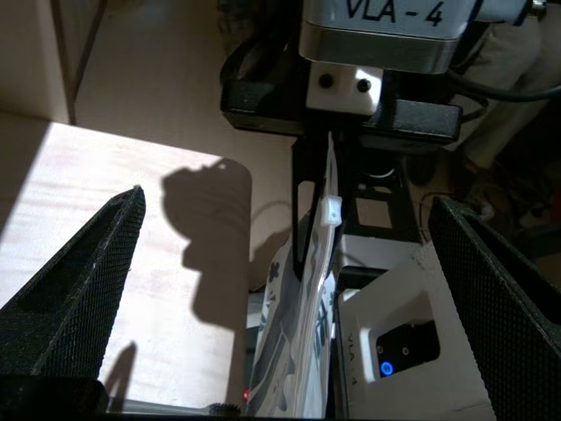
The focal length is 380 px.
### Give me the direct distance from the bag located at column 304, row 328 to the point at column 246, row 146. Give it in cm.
approximately 137.7 cm

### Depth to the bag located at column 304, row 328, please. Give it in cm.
approximately 15.5 cm

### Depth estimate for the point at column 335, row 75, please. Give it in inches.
approximately 6.3 in

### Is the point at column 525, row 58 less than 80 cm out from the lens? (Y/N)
N

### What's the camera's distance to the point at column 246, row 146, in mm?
approximately 1491 mm

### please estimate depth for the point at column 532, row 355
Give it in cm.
approximately 7.7 cm

